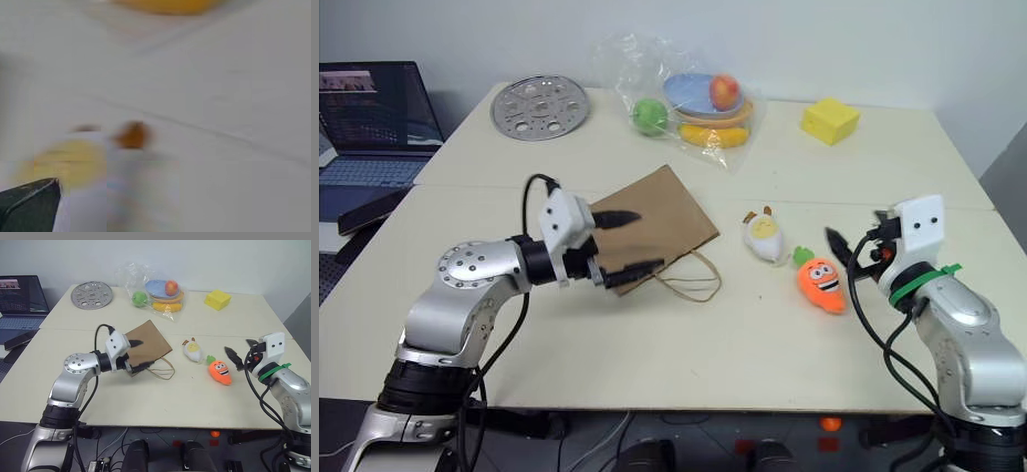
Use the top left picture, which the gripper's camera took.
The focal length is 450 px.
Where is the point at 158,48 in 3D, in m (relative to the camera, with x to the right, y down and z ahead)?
(0.003, -0.063, 0.423)

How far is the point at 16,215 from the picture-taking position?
77mm

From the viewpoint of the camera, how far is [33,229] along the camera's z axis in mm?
85

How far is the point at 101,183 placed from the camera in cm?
22.5

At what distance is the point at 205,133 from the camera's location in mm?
326

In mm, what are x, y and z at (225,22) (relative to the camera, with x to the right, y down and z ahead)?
(72, -97, 465)

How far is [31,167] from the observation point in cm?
23.1

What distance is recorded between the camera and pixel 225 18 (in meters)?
0.47

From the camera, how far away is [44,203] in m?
0.09

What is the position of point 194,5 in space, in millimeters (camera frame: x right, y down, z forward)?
(41, -114, 469)

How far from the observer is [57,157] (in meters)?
0.23

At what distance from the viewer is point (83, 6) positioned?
1.565ft
